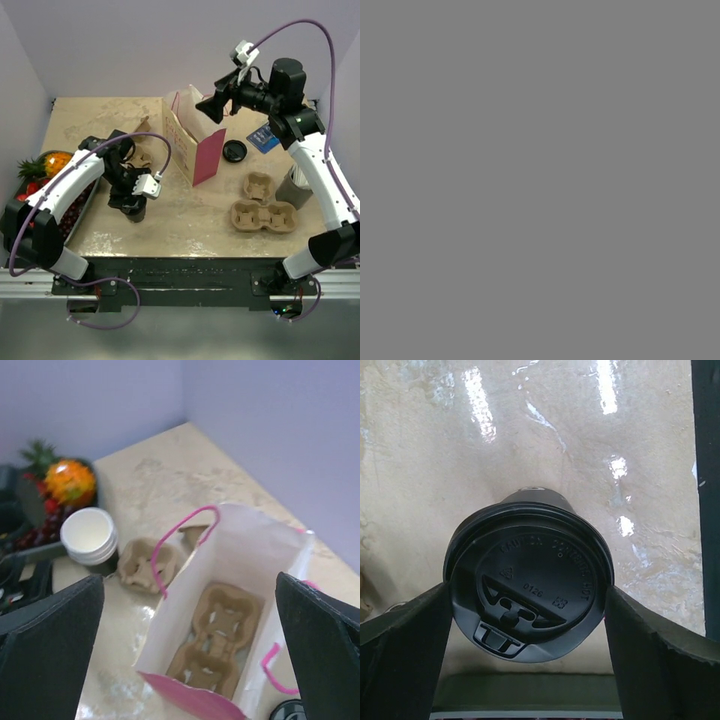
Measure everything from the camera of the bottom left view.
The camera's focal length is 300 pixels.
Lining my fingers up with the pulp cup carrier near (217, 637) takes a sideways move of 44mm to the right.
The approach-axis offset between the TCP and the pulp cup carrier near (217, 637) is 118mm.
